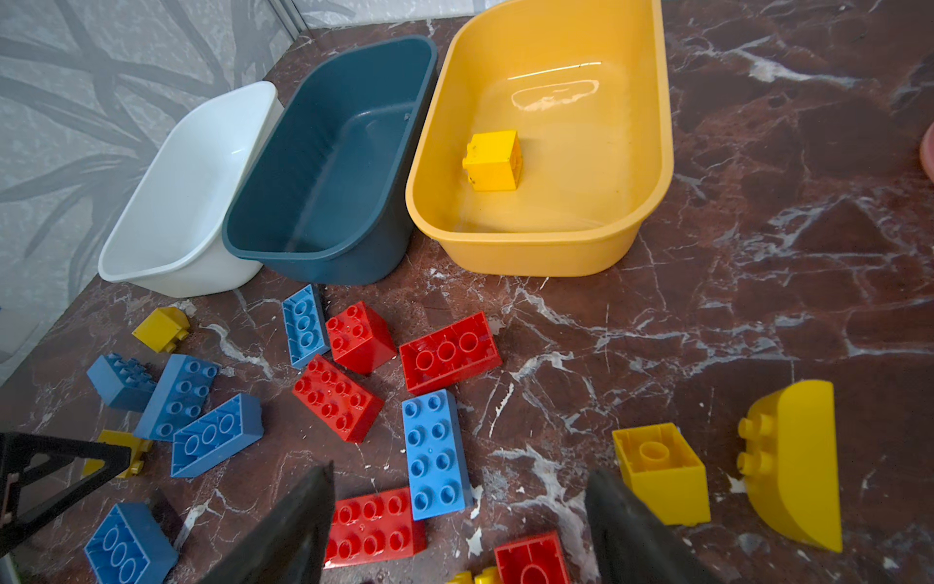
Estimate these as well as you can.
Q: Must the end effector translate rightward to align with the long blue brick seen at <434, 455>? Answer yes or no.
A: no
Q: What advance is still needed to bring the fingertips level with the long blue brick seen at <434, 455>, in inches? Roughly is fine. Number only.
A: 3
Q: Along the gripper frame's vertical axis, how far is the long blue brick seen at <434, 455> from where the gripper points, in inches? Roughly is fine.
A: down by 3
